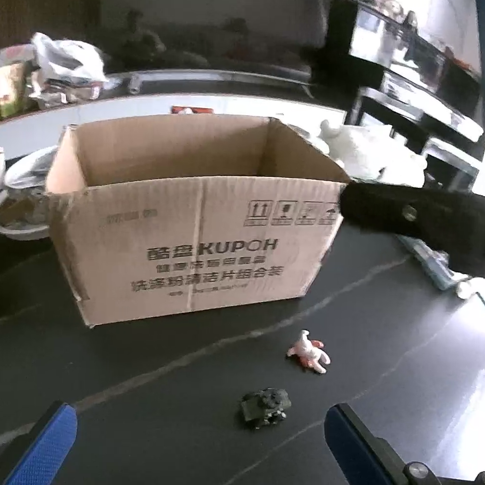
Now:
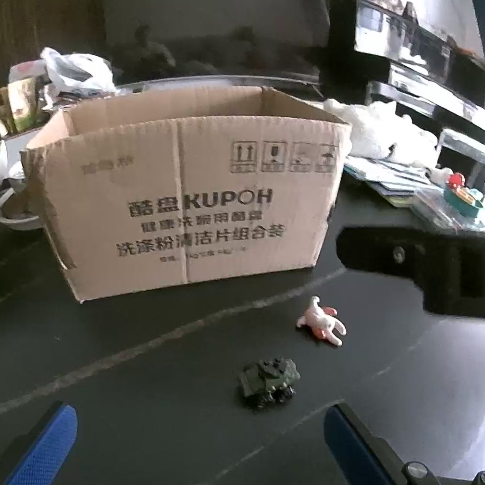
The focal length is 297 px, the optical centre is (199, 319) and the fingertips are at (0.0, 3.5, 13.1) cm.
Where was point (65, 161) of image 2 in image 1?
[91, 210]
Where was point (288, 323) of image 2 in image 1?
[279, 353]
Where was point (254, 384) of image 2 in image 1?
[254, 411]
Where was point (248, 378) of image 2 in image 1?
[248, 406]
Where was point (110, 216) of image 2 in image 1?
[129, 259]
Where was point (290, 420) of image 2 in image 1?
[283, 438]
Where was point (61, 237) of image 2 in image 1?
[79, 275]
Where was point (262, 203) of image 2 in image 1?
[267, 250]
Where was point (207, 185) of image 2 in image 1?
[222, 236]
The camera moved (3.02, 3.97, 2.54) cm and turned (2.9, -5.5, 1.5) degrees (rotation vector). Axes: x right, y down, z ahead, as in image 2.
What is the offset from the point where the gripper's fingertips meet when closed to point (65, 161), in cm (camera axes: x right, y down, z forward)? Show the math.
In image 1: (91, 210)
Lens distortion: too large to triangulate
Estimated depth ≈ 15.2 cm
Right of the camera ≈ -8.3 cm
Down from the camera ≈ -9.8 cm
From the fingertips = (right, down, depth) - fingertips = (-8.3, -9.8, 15.2) - (0.0, 3.5, 13.1) = (-8.3, -13.3, 2.1) cm
Would closing now pinch that exact spot? no
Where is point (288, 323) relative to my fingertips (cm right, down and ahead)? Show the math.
In image 1: (279, 353)
Lens distortion: small
Corrected for the turn = (279, 353) rotated by (-2.9, 5.5, -1.5) degrees = (312, 367)
Disparity in y = 367 - 323 = 44 px
Pixels from centre = 367 - 319 = 48 px
Depth = (focal length * move down - pixels from centre * move ahead) / disparity = (297 * 3.97 - 48 * 2.54) / 44 = (1179.09 - 121.92) / 44 = 1057.17 / 44 = 24.0 cm
Right of the camera ≈ 7.4 cm
Down from the camera ≈ 0.4 cm
From the fingertips = (right, down, depth) - fingertips = (7.4, 0.4, 24.0) - (0.0, 3.5, 13.1) = (7.4, -3.1, 10.9) cm
Would closing now pinch that exact spot? no
